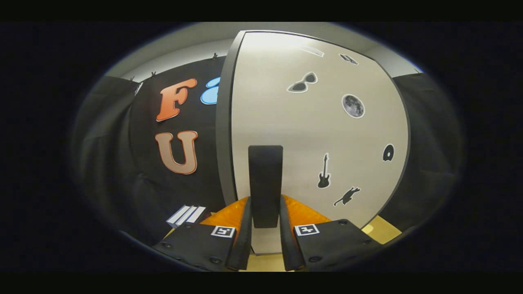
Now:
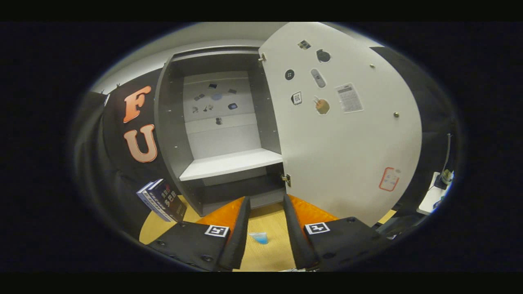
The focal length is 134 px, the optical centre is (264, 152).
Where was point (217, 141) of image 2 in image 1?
hidden
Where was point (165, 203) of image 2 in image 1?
hidden
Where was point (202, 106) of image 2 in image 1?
hidden
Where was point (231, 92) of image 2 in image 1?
hidden
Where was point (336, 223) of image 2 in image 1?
on the gripper
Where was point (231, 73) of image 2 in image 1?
hidden
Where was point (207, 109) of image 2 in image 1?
hidden
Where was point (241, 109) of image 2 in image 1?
hidden
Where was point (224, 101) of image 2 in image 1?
hidden
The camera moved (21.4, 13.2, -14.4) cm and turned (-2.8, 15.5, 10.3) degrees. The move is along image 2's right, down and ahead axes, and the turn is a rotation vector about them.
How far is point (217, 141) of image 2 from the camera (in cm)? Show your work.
Match in image 1: hidden, so can't triangulate
Depth ≈ 68.0 cm
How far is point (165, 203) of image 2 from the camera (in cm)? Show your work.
Match in image 1: hidden, so can't triangulate
Depth ≈ 44.0 cm
